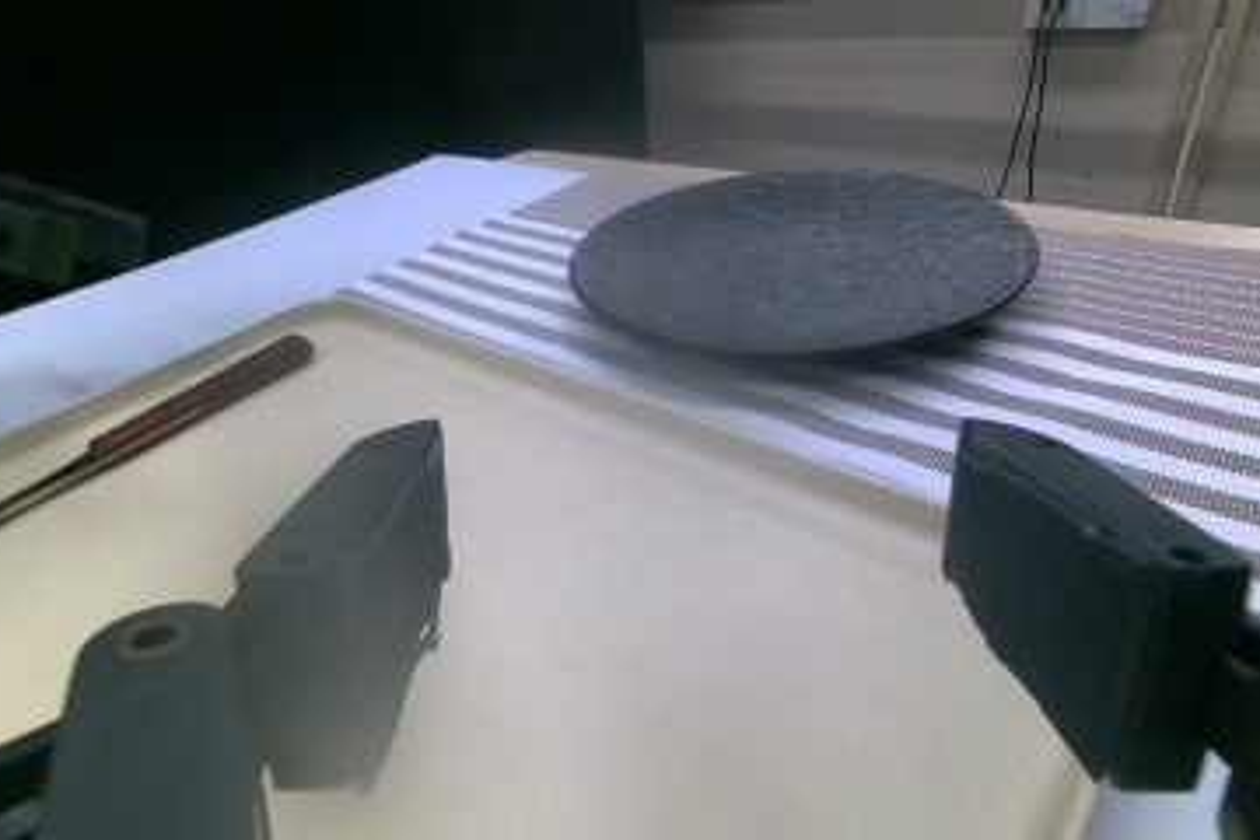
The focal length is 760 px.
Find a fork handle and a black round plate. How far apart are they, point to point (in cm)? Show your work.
Fork handle: pixel (288, 351), depth ≈ 34.9 cm
Black round plate: pixel (771, 264), depth ≈ 37.4 cm
Difference in the image plane ≈ 23.1 cm
Depth difference = 37.4 - 34.9 = 2.5 cm
Straight-line distance = √(difference in the image plane² + depth difference²) = √(23.1² + 2.5²) = 23.2 cm
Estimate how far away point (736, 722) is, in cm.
17.4
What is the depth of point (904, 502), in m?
0.217
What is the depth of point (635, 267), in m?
0.373
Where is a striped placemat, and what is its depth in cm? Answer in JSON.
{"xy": [1177, 355], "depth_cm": 28.1}
